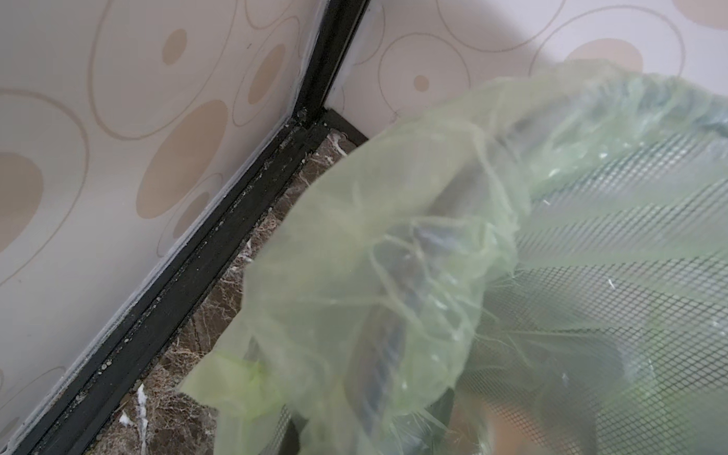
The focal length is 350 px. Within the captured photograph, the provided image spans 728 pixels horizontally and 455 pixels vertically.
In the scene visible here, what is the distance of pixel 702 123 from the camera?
0.431ft

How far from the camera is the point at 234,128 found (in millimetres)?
320

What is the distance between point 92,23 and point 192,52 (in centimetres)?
7.3

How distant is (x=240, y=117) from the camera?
32.3cm

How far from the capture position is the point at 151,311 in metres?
0.34

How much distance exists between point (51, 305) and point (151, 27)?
17.6cm

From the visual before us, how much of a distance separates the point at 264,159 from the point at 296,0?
0.666 ft

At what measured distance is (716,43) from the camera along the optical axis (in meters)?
0.28

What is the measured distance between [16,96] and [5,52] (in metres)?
0.02

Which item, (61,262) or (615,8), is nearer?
(61,262)

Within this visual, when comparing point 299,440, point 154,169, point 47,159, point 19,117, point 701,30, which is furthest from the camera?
point 701,30

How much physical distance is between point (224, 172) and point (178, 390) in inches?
8.21

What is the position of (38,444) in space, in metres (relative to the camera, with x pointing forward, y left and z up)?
(0.273, 0.287, -0.179)

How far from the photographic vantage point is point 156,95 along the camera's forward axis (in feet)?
0.59

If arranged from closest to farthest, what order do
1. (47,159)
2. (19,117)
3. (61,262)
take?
(19,117)
(47,159)
(61,262)

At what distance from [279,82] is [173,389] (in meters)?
0.30

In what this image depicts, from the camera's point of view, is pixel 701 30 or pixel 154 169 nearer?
pixel 154 169

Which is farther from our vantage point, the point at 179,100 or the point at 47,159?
the point at 179,100

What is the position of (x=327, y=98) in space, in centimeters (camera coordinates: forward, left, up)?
(47.5, 5.2, 16.2)

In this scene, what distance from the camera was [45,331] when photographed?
0.21m

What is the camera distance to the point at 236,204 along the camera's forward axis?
41.7cm

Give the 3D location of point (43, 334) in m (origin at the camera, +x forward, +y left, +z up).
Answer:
(0.214, 0.219, -0.068)

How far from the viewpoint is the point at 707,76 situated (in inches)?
11.78
